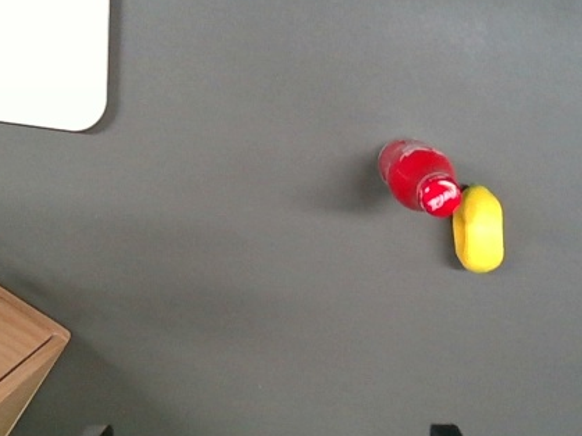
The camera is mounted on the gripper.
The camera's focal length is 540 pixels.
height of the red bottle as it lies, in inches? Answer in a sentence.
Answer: I'd say 7.1 in.
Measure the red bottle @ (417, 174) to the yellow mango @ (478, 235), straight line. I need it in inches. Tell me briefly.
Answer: Estimated: 5.6 in.
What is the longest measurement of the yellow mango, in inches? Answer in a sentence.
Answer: I'd guess 3.3 in.
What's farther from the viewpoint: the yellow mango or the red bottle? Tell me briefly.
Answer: The yellow mango, I'd say.
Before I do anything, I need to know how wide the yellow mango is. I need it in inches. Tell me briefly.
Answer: 1.8 in wide.
